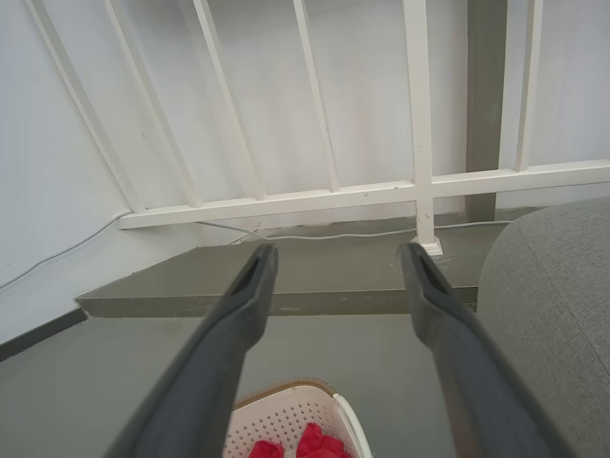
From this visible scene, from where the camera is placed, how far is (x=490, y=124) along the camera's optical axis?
74.4 centimetres

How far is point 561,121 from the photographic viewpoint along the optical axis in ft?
2.365

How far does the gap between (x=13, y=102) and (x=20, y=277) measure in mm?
455

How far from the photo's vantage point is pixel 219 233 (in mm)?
1069

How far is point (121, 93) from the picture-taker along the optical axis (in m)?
0.841

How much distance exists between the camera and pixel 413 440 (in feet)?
1.540

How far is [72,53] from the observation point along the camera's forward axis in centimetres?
75.9

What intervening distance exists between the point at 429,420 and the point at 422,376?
0.259 feet

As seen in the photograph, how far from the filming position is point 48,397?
2.418ft

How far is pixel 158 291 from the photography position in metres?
0.895

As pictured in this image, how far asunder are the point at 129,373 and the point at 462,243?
85.9 cm

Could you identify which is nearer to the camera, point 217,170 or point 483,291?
point 483,291

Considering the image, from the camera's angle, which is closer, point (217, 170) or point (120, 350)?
point (120, 350)

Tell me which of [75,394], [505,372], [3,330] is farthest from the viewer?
[3,330]

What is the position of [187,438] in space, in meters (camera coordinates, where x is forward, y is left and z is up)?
(0.057, 0.021, -0.038)

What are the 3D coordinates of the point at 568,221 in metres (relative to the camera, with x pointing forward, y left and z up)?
(0.322, -0.293, 0.009)

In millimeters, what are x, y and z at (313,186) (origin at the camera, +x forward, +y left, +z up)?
(1015, -28, 137)

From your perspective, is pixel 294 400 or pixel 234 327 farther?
pixel 294 400

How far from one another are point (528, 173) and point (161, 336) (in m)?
0.952

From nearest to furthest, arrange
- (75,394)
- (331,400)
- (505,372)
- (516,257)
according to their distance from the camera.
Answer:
(505,372), (516,257), (331,400), (75,394)

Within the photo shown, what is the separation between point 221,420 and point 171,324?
894 mm

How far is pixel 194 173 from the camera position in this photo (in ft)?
3.367

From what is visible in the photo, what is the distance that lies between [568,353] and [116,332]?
1006mm
